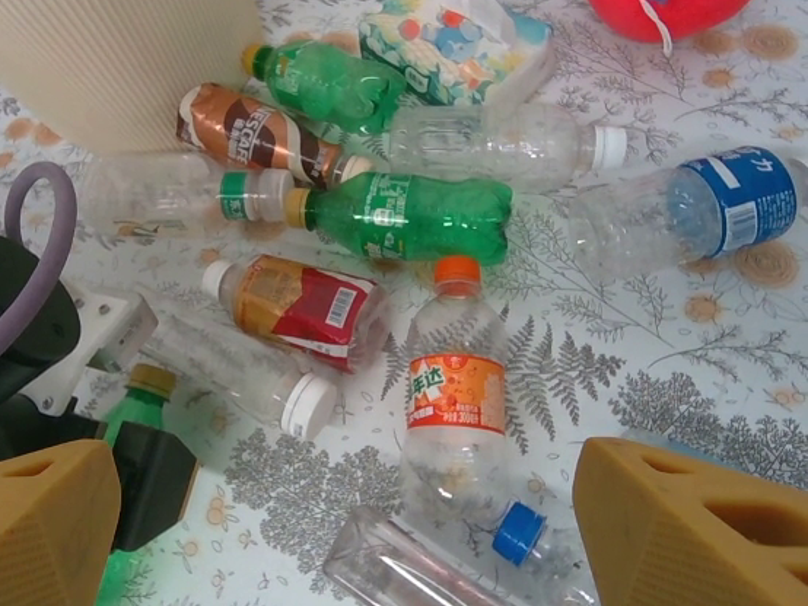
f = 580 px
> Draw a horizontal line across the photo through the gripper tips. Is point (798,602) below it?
yes
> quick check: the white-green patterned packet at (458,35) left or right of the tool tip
right
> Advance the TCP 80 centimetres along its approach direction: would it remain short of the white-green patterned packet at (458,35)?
no
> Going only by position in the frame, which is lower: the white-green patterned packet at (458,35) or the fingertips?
the fingertips
